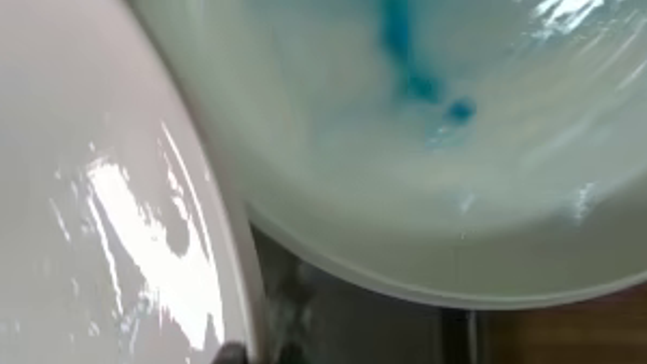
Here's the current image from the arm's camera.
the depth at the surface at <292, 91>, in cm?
approx. 21.6 centimetres
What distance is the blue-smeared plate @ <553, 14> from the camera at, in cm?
approx. 19.7 centimetres
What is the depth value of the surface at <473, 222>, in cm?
approx. 21.8 centimetres
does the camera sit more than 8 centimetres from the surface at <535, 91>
yes
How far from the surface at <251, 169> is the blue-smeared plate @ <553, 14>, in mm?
approx. 100 millimetres
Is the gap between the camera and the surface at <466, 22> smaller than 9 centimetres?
no
